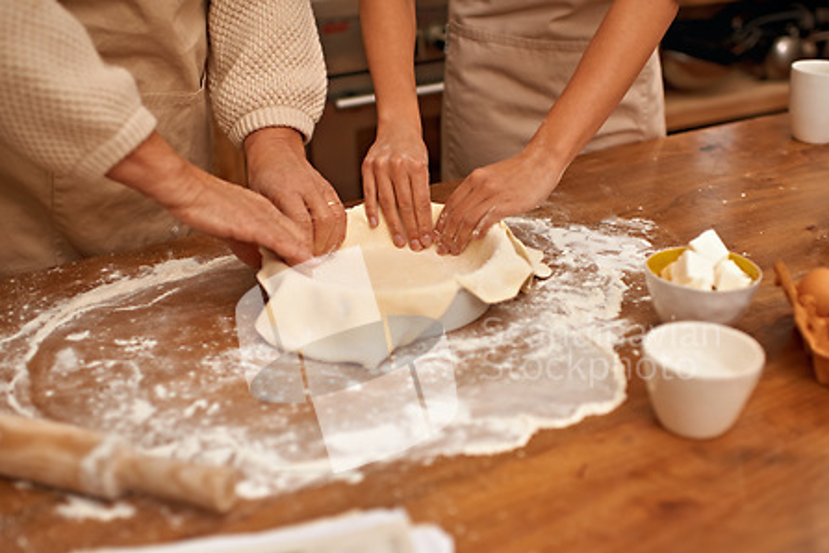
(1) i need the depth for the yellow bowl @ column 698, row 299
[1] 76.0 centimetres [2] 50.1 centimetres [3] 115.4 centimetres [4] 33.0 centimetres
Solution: [3] 115.4 centimetres
